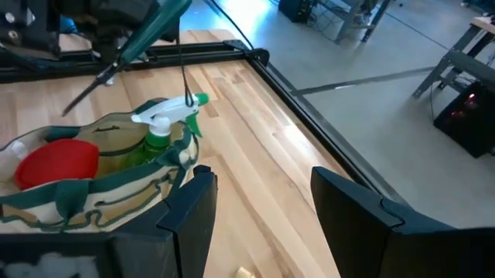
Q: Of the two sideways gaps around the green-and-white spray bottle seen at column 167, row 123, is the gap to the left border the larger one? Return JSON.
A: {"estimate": "no"}
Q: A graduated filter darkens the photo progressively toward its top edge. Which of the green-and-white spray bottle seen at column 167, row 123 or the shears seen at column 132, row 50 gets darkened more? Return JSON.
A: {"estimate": "the shears"}
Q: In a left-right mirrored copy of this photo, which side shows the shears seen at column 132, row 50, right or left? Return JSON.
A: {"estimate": "right"}
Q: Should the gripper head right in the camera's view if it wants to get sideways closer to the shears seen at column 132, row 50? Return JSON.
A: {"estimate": "no"}
